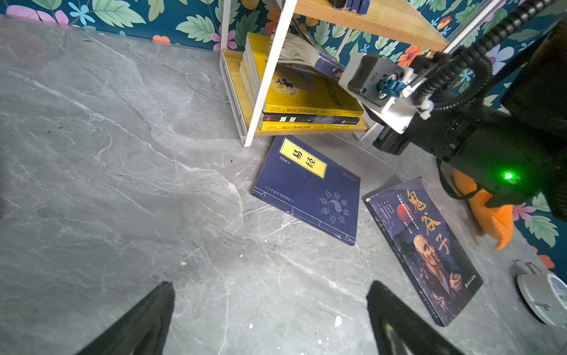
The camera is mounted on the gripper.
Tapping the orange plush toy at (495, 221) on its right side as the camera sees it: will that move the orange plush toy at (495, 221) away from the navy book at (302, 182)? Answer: No
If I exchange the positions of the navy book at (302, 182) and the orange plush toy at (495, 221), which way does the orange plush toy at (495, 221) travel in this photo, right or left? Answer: Left
